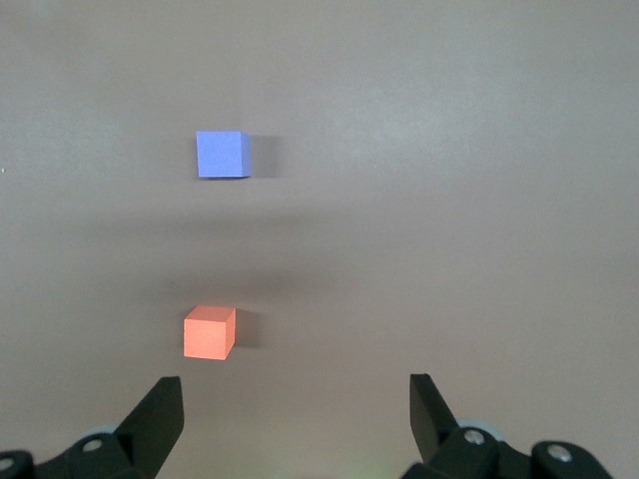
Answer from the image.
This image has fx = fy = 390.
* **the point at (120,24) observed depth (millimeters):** 539
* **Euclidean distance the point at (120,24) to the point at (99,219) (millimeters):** 284
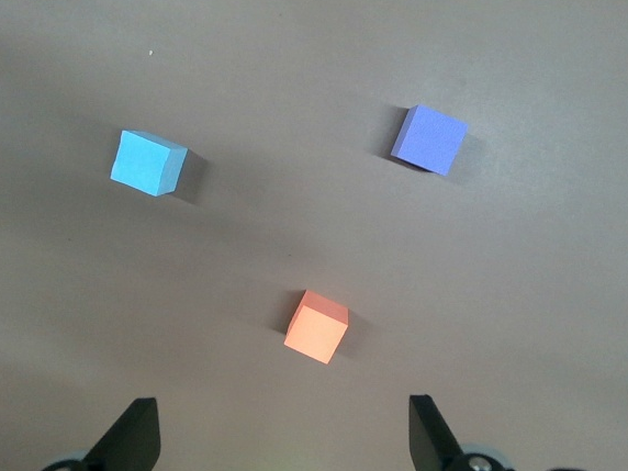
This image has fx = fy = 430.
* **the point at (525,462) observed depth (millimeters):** 618
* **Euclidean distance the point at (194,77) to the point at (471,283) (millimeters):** 442
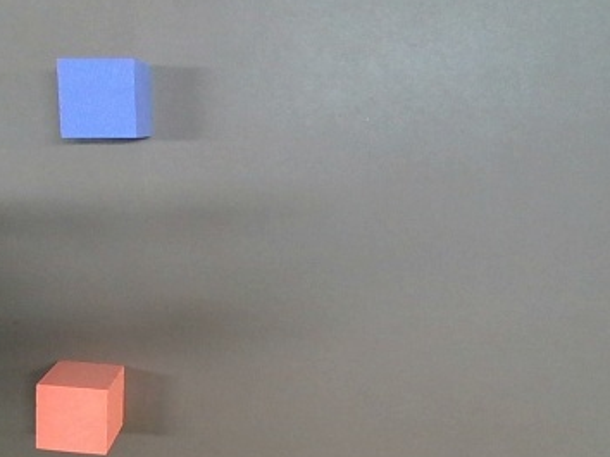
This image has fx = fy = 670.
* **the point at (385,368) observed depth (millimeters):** 611
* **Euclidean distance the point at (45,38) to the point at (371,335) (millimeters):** 382
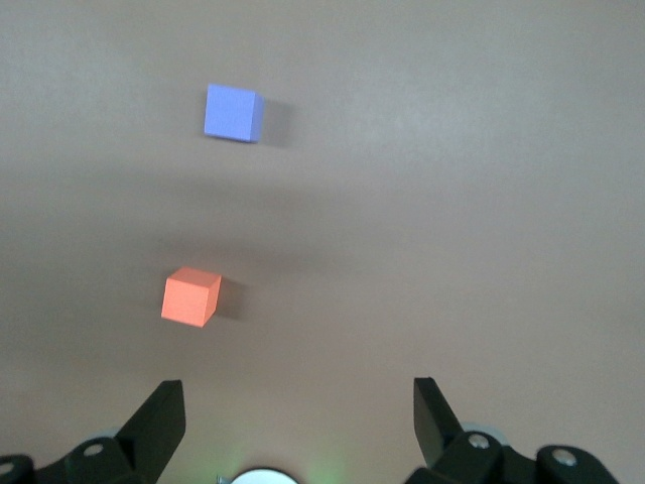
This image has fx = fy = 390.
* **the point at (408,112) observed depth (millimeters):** 533
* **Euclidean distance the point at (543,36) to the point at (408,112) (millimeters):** 194
